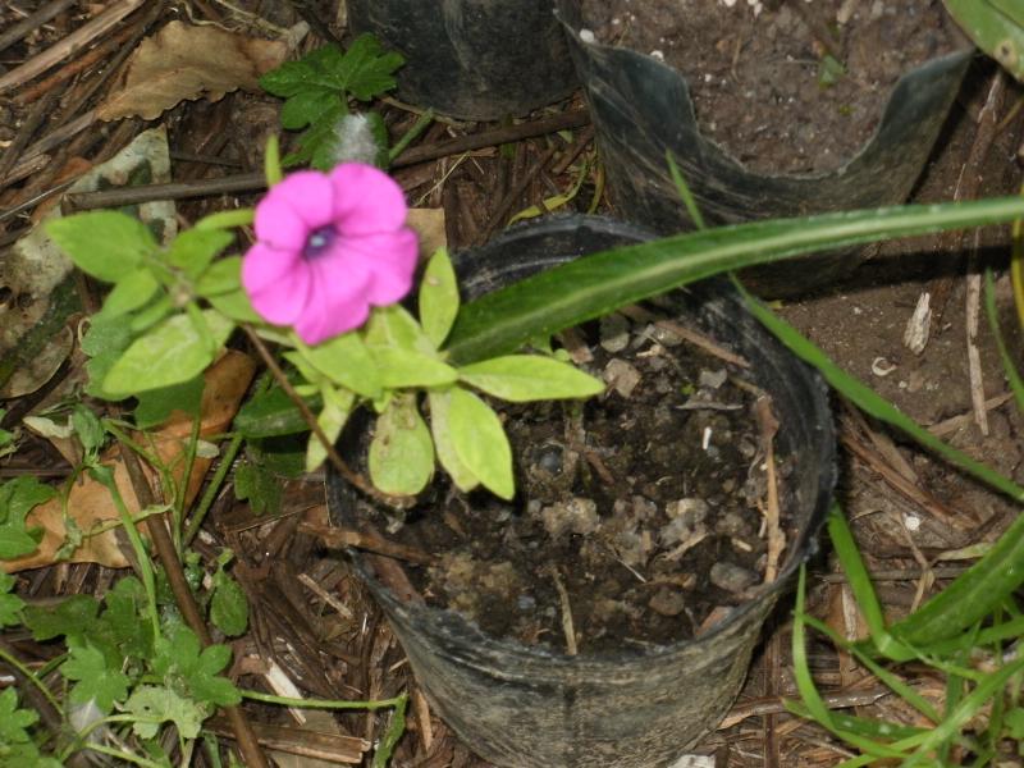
What is the length of the dry brown leaf at (169, 452) at its widest or tallest, whichever is longer, in cm? Just the number.
Answer: 9.1
how wide the fallen leaf at (188, 69) is, in cm? Just the number.
Answer: 2.4
Hey, how wide's the pot rim at (636, 656), in cm? Just the number.
Answer: 10.8
What's the range from the camera to the fallen leaf at (188, 69), in cm? Just the number.
Answer: 62.1
Depth of the dry brown leaf at (169, 452) from the viewer, in cm? Just the number.
Answer: 58.1
